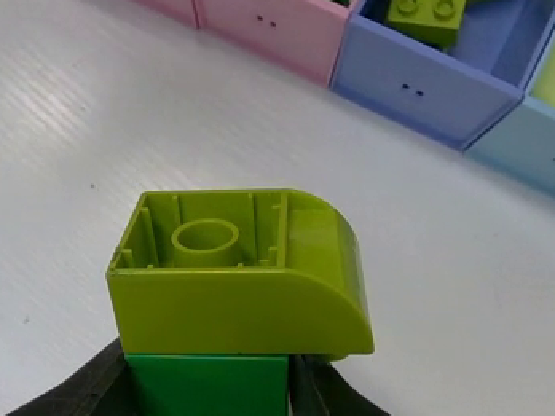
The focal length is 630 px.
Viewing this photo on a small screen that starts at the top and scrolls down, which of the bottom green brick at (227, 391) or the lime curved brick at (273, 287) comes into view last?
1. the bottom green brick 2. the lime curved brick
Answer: 1
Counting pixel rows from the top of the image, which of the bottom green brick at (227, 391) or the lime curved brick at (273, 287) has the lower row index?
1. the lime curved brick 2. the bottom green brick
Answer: 1
